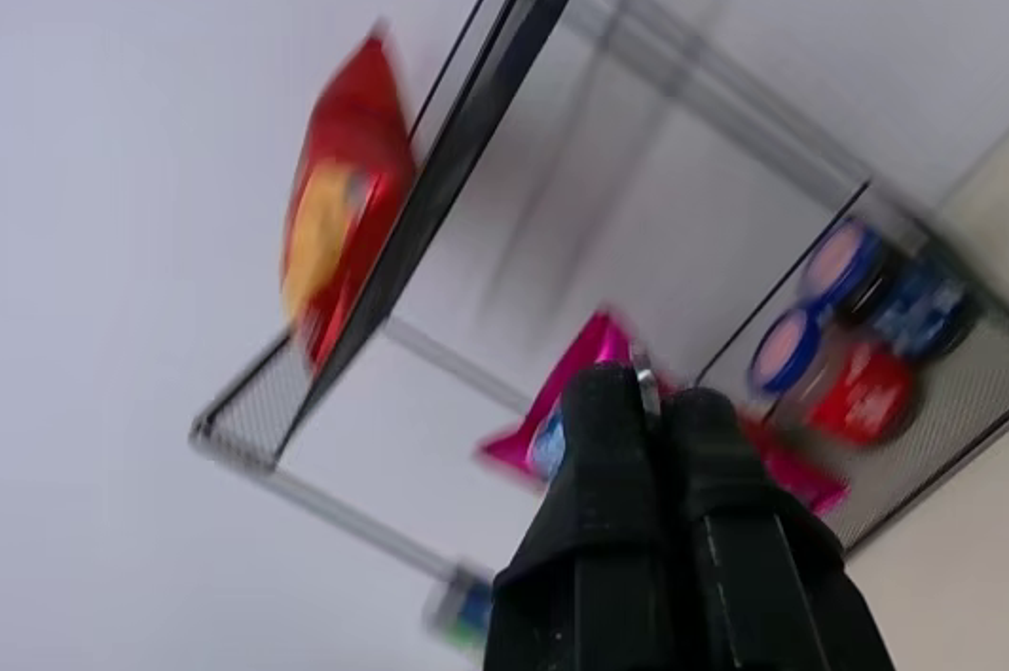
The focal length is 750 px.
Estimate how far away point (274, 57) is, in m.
0.536
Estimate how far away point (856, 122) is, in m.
0.522
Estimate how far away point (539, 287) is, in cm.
62.4
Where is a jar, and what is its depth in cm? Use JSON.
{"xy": [841, 383], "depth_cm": 41.8}
